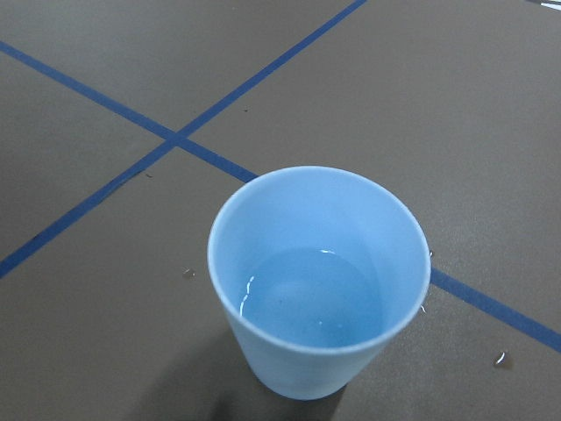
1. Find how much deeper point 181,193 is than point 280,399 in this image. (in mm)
80 millimetres
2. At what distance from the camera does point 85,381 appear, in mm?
188 millimetres
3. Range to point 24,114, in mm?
314 millimetres
